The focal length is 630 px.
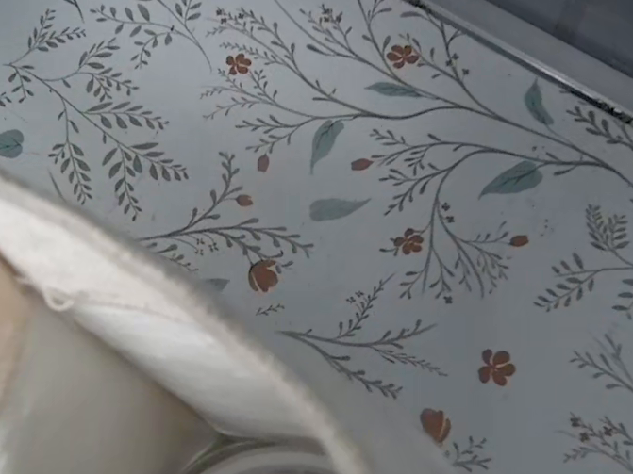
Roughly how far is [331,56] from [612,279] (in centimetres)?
18.3

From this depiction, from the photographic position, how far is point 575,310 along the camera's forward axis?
0.298m

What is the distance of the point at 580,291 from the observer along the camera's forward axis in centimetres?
30.2

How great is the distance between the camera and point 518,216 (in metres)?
0.321

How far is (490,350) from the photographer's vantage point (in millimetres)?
290

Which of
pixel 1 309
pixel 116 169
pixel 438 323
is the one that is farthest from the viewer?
pixel 116 169

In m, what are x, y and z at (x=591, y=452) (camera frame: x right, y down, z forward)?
(0.114, 0.086, 0.269)

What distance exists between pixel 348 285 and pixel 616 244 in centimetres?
12.6

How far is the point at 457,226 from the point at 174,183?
0.145m

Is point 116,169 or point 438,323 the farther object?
point 116,169

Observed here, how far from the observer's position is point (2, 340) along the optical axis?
0.083 meters

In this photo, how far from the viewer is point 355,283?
30.7 cm

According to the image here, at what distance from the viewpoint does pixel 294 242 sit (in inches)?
12.51

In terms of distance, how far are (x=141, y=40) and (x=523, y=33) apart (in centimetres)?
21.5

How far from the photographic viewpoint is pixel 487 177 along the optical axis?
33.2cm

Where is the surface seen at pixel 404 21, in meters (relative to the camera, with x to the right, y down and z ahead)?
(0.047, -0.110, 0.382)

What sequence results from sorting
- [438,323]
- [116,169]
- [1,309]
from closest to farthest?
[1,309]
[438,323]
[116,169]

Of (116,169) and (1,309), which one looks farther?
(116,169)

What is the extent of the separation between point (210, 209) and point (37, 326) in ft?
0.791

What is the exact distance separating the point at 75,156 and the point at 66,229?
0.291m

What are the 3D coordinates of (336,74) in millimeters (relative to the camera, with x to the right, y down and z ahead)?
(8, -80, 366)

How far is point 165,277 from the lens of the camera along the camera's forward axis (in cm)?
7.8
